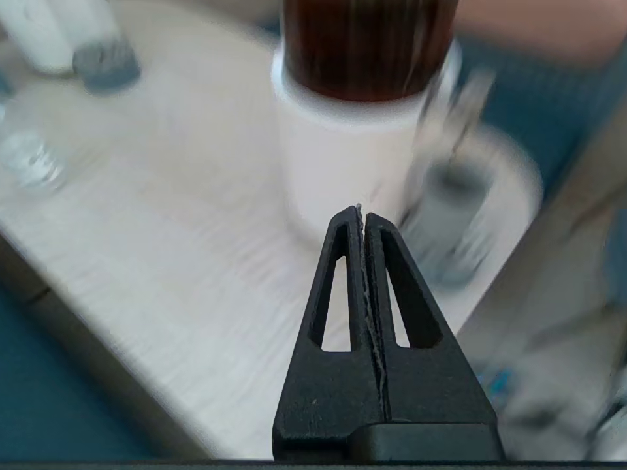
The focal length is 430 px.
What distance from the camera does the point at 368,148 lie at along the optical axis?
46.5 cm

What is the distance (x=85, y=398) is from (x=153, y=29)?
935 mm

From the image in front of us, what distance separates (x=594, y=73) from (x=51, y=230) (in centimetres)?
136.4

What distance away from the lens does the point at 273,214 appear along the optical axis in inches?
28.40

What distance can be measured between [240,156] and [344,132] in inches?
15.99

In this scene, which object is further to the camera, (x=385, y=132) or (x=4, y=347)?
(x=4, y=347)

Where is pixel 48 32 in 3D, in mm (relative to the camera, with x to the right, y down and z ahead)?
(-535, -408, 866)

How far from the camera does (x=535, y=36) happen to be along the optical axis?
118.1cm

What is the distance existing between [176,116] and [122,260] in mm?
380

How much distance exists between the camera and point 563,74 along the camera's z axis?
120.8cm

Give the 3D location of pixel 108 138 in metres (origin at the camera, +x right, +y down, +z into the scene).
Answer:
(-0.412, -0.195, 0.863)

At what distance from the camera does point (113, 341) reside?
0.571 m

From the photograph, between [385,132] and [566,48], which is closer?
[385,132]

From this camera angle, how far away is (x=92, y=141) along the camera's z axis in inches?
33.75

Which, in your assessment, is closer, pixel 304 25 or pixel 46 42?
pixel 304 25

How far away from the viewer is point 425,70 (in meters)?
0.443

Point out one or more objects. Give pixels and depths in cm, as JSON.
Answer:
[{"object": "cup", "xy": [446, 202], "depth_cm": 50.3}]

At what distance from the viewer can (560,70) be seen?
1207 millimetres
